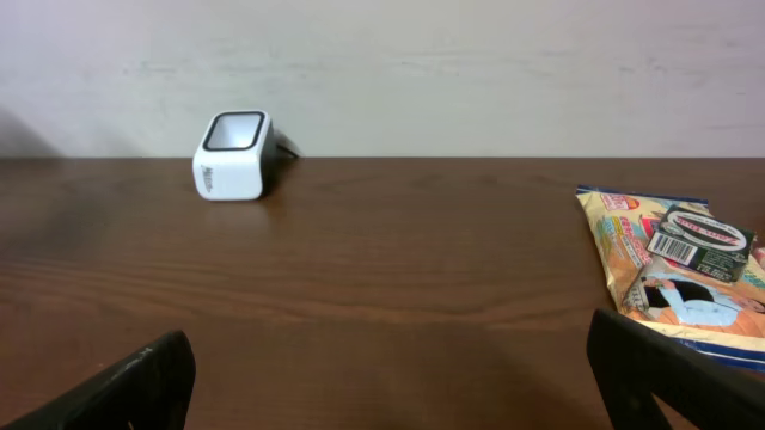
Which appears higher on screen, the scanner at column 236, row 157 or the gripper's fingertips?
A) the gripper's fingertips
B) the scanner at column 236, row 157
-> B
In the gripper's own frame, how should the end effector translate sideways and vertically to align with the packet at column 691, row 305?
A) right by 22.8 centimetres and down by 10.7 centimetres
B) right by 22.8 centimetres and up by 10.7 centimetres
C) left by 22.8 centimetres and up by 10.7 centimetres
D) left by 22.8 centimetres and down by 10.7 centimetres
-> A
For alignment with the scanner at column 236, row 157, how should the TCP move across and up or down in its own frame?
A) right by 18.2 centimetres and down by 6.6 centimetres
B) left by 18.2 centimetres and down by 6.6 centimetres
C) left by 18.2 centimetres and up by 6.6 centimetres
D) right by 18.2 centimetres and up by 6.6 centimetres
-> B
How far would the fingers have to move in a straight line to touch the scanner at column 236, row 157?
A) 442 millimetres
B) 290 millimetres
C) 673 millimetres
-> A
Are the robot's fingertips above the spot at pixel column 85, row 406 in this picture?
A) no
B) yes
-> B
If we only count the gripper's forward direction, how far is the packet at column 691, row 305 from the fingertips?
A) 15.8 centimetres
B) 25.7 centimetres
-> A
